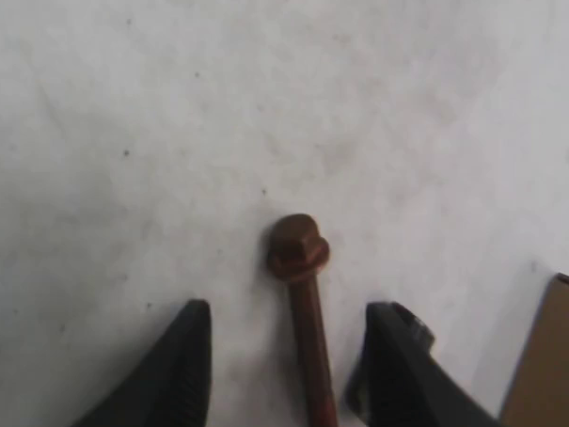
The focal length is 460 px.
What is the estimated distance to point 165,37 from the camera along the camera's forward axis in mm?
107

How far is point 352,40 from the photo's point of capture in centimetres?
12.9

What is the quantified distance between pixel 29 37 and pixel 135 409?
0.075 metres

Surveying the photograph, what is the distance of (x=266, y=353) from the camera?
0.141m

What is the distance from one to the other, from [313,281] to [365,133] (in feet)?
0.150

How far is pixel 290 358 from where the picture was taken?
145mm

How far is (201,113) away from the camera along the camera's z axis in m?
0.115

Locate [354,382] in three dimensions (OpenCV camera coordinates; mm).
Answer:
(22, 54, 155)

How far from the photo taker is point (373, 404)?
11.3 cm

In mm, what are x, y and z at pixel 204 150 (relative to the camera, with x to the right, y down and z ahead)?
(-20, -16, 117)

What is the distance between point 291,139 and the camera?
0.418 feet

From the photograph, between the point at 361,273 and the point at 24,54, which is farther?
the point at 361,273

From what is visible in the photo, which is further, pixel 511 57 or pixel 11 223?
pixel 511 57

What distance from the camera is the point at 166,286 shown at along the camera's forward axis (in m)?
0.122

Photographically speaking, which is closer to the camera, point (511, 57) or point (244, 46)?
point (244, 46)

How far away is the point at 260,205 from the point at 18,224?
0.185ft

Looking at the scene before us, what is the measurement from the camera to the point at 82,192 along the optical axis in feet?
0.352

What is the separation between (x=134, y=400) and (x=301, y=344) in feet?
0.193

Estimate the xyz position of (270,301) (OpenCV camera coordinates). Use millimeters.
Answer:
(-4, 25, 137)
